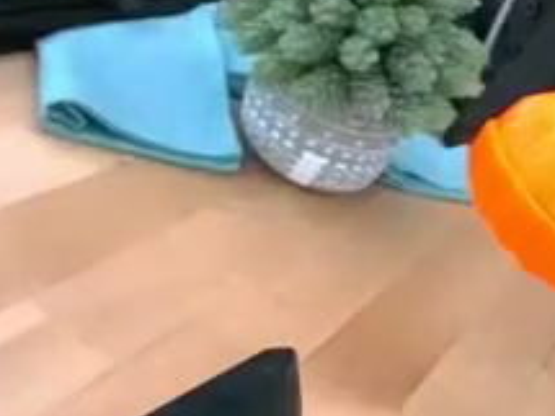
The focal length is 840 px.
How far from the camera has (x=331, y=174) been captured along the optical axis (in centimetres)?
47.7

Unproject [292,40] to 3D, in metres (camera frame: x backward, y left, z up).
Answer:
(-0.426, -0.010, 0.083)

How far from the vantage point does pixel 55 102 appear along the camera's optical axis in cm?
44.5

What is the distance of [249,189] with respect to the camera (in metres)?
0.474

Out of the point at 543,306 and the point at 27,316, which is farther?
the point at 543,306

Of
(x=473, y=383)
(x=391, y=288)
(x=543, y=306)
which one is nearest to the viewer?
(x=473, y=383)

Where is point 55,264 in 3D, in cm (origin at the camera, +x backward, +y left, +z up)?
(-37.1, 8.9, -2.4)

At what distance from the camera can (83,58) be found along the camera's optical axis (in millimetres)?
490

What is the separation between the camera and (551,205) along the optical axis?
0.194 meters

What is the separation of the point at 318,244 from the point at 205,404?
1.201ft

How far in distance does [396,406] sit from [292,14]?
203 mm

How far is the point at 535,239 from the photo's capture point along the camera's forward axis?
19.8 cm

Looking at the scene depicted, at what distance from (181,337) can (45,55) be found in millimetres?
203

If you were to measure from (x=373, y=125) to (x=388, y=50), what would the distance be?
0.042 metres

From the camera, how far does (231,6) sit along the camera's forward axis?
47.5cm

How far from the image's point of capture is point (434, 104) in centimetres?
44.5

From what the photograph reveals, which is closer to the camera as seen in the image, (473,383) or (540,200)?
(540,200)

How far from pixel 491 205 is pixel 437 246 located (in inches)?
11.74

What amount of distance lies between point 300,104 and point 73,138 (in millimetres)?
114

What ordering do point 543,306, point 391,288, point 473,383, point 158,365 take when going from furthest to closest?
point 543,306
point 391,288
point 473,383
point 158,365

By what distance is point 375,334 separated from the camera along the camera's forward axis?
1.334 feet

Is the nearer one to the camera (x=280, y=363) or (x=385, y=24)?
(x=280, y=363)

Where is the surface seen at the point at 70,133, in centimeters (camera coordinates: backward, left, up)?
(-44.8, 9.9, 3.7)
